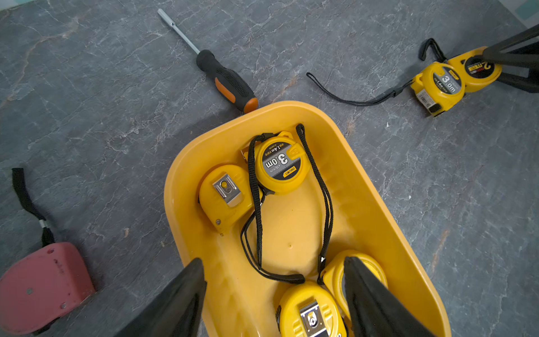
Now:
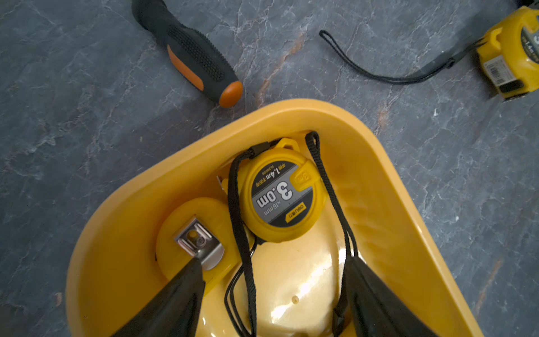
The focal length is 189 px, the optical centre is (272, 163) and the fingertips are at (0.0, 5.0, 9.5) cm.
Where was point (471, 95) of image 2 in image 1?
[412, 114]
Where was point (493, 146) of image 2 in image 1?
[432, 148]
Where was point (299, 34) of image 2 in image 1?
[294, 75]
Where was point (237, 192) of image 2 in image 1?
[253, 156]
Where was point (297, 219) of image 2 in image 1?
[291, 175]
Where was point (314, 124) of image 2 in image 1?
[300, 119]
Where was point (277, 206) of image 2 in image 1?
[278, 167]
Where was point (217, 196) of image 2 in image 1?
[240, 165]
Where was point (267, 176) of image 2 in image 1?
[272, 150]
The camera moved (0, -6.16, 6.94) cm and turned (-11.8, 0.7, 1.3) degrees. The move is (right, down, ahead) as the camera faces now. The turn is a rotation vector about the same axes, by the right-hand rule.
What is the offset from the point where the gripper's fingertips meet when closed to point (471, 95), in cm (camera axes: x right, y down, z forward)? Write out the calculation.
In image 1: (412, 114)
Lens distortion: small
Without the rotation = (412, 114) rotated by (11.8, -0.7, -1.3) degrees = (418, 67)
Parallax in x = 418 − 471 = -53 px
Pixels from centre = 418 − 272 = 146 px
Depth = (focal length × move right − pixels from centre × move ahead) ÷ parallax = (189 × 0 − 146 × 6.94) ÷ (-53) = (0 − 1013.24) ÷ (-53) = -1013.24 ÷ (-53) = 19.1 cm
Right of the camera ≈ 20.2 cm
Down from the camera ≈ -6.5 cm
Offset = (right, down, depth) − fingertips = (20.2, -6.5, 19.1) − (0.0, 5.0, 9.5) = (20.2, -11.5, 9.6) cm
Between the fingers? no
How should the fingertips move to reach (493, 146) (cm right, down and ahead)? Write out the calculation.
In image 1: (432, 148)
Lens distortion: small
Without the rotation = (432, 148) rotated by (11.8, -0.7, -1.3) degrees = (434, 104)
Parallax in x = 434 − 493 = -59 px
Pixels from centre = 434 − 272 = 162 px
Depth = (focal length × move right − pixels from centre × move ahead) ÷ parallax = (189 × 0 − 162 × 6.94) ÷ (-59) = (0 − 1124.28) ÷ (-59) = -1124.28 ÷ (-59) = 19.1 cm
Right of the camera = (x − centre x) × depth ÷ focal length = (493 − 272) × 19.1 ÷ 189 = 22.3 cm
Down from the camera = (y − centre y) × depth ÷ focal length = (146 − 163) × 19.1 ÷ 189 = -1.7 cm
Offset = (right, down, depth) − fingertips = (22.3, -1.7, 19.1) − (0.0, 5.0, 9.5) = (22.3, -6.7, 9.6) cm
Between the fingers? no
